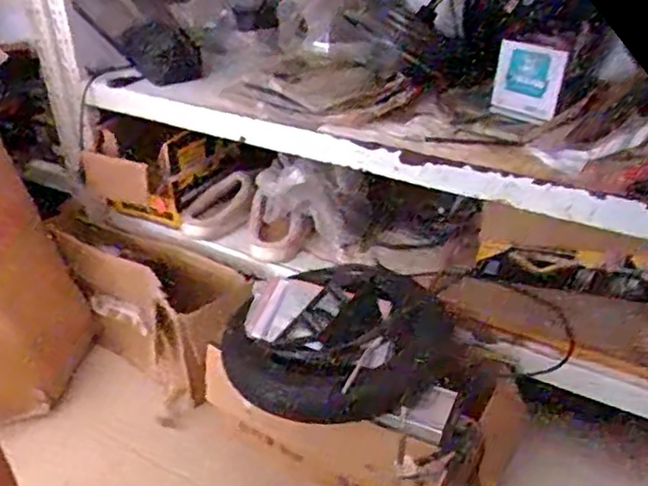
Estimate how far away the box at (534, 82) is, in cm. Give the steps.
Endpoints: (536, 44), (520, 120)
Actual size ≈ 11.6 cm
Size in pixels = √((536 - 520)² + (120 - 44)²) = 78 px
Focal length ≈ 680 px
Depth = focal length · actual size / size in pixels = 680 · 11.6 / 78 = 101.1 cm
